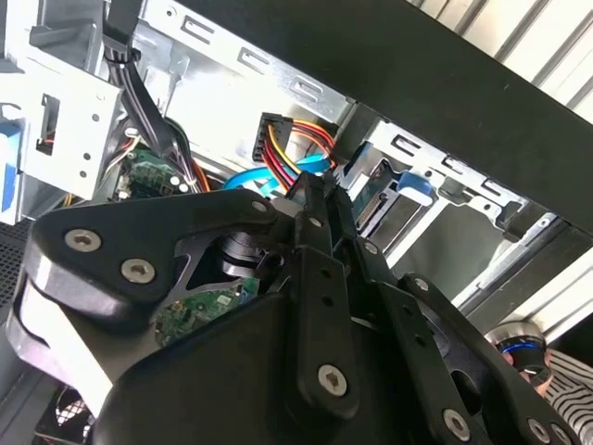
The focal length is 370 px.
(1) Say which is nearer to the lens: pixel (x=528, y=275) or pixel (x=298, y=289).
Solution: The closer one is pixel (x=298, y=289).
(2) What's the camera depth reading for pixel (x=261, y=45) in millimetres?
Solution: The camera is 129 mm from pixel (x=261, y=45).
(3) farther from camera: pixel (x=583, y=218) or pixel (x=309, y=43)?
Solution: Farther: pixel (x=583, y=218)
